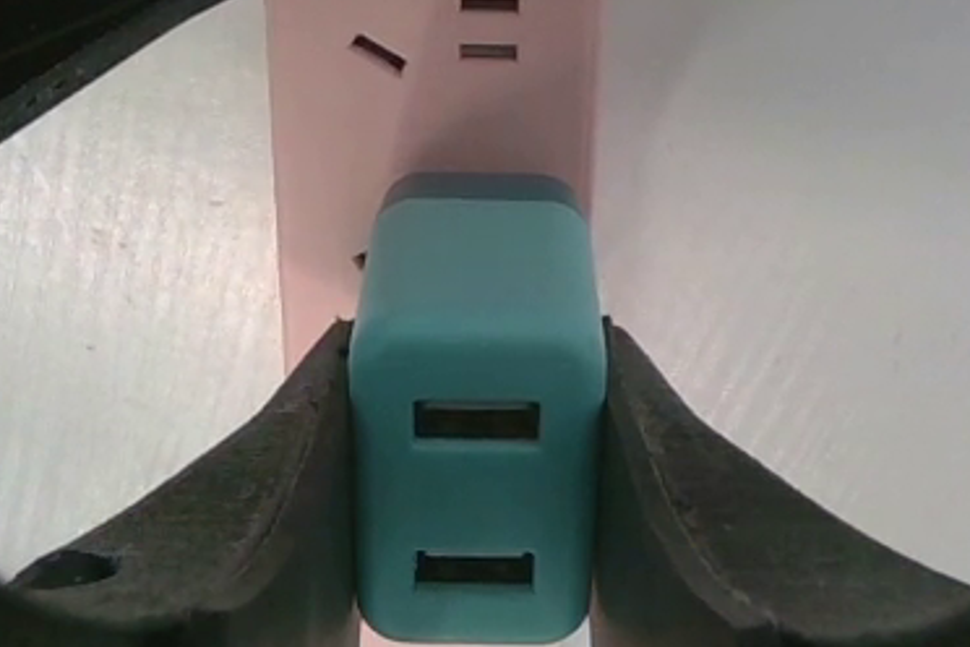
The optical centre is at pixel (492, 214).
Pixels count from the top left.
What are the coordinates, in cm, of the pink power strip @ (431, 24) in a camera-centered frame with axes x right, y down, z forward?
Answer: -0.8, -2.4, 14.4
Give me the signed offset of the teal plug from the camera along each of the axes x right, y down, z forward, in cm.
Answer: -0.1, 1.2, 11.5
